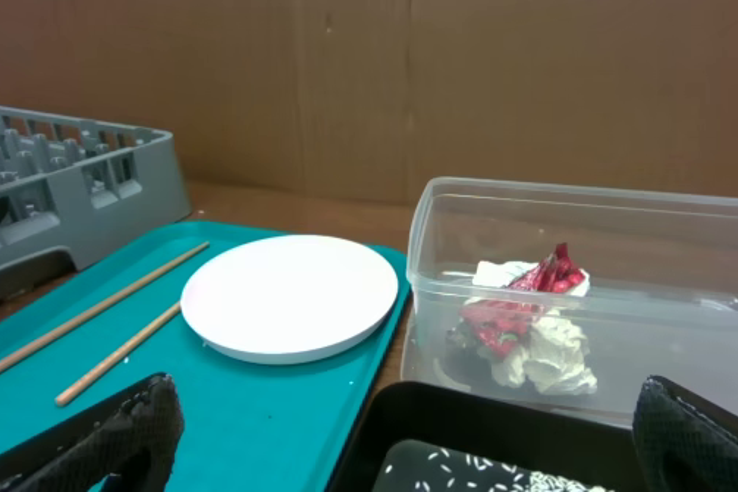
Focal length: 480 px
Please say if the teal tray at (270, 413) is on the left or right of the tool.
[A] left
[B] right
[A]
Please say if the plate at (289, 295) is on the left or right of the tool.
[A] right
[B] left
[B]
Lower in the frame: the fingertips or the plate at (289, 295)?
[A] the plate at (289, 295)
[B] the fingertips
[B]
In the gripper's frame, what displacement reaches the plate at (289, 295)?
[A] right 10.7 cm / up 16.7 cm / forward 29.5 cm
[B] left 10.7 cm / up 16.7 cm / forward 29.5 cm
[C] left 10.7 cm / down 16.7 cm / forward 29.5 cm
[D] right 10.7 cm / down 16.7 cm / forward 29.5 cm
[C]
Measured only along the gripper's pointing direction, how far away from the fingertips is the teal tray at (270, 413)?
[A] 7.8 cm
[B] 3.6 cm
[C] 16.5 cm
[C]
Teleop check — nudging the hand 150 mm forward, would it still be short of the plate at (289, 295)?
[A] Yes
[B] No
[A]
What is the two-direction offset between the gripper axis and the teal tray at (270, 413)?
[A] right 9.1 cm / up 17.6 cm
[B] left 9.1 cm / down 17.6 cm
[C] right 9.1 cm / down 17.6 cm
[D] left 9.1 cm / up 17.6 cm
[B]
